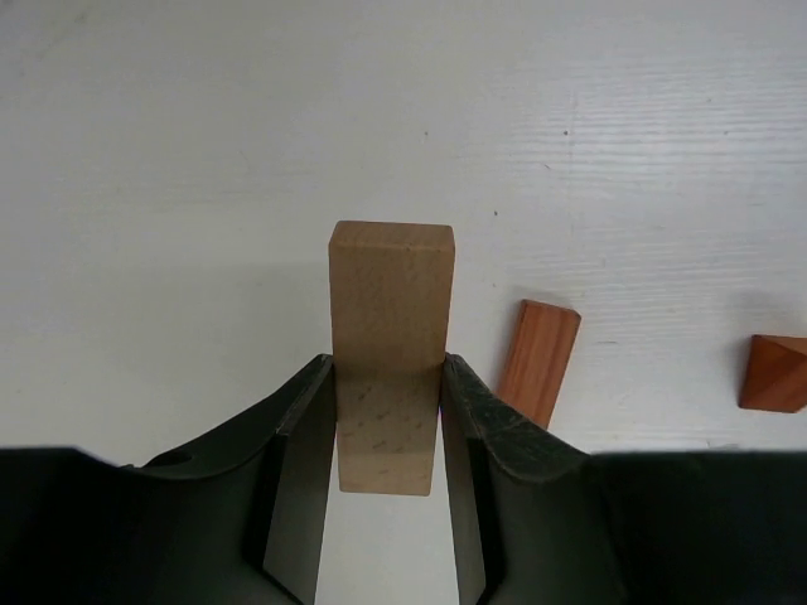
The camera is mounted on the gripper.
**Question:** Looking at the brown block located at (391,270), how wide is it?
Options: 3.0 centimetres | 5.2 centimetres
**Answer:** 3.0 centimetres

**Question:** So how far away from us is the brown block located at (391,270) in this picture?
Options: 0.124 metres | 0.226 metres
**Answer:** 0.124 metres

